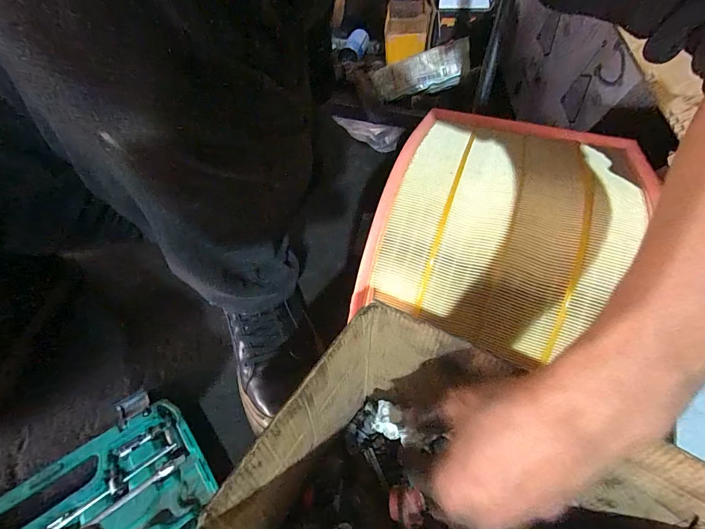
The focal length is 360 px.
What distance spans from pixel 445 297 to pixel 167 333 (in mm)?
384

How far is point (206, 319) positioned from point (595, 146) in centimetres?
53.9

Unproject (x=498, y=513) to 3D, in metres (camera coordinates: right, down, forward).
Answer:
(0.080, 0.136, 0.197)

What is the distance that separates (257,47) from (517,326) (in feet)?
1.582

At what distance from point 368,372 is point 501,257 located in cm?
17.1

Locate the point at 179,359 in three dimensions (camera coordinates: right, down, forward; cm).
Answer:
(-22.8, 12.5, 47.3)

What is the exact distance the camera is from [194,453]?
36.3 cm

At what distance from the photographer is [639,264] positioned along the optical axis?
173 millimetres

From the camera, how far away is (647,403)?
159 millimetres

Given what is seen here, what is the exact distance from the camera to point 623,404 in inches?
6.33

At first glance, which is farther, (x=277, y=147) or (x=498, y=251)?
(x=277, y=147)

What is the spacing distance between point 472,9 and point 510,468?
0.767 meters

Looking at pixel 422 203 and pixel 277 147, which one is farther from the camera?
pixel 277 147

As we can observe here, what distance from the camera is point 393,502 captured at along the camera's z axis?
0.291 m

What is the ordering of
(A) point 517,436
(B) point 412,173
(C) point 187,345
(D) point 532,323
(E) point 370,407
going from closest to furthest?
(A) point 517,436
(D) point 532,323
(B) point 412,173
(E) point 370,407
(C) point 187,345

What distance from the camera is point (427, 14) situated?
2.505ft

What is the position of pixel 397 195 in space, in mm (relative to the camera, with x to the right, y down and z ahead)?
(43, -66, 347)

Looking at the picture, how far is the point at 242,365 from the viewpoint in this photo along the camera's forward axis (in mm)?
406

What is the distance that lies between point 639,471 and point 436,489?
5.54 inches

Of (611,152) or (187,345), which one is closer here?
(611,152)

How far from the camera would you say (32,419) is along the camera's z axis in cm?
41.5

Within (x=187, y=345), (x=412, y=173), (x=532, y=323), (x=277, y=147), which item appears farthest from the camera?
(x=277, y=147)

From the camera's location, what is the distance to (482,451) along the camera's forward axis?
194mm
